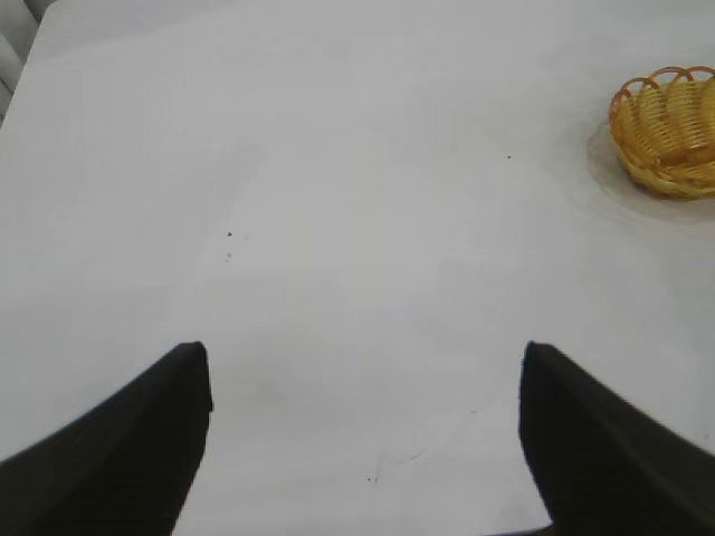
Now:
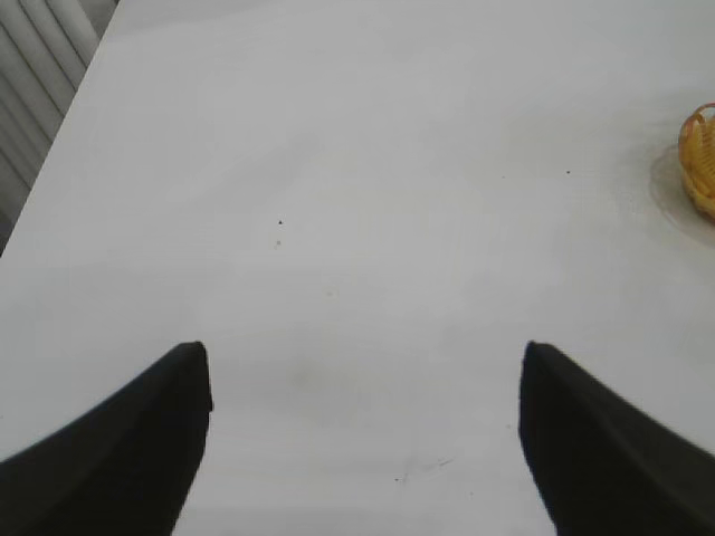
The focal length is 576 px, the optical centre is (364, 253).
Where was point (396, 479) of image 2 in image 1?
[369, 478]
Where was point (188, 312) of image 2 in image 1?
[142, 335]
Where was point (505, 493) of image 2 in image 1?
[477, 478]
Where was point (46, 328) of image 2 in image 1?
out of view
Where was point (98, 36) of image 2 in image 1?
[21, 59]
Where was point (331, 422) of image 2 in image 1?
[299, 430]
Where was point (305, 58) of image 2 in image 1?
[239, 65]
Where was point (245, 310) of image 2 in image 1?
[201, 327]
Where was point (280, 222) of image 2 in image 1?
[230, 234]
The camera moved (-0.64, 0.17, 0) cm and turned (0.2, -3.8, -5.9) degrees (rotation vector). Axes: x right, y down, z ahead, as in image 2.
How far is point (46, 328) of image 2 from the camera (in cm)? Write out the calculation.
In image 1: out of view, so can't triangulate
Estimated depth ~ 38.9 cm
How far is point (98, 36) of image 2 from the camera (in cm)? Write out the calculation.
In image 1: (21, 59)
Lens distortion: small
With the camera's turn undone = (21, 59) rotated by (-0.2, 3.8, 5.9) degrees = (92, 37)
Disparity in x = 92 - 98 = -6 px, too small to triangulate
Estimated depth ~ 70.2 cm
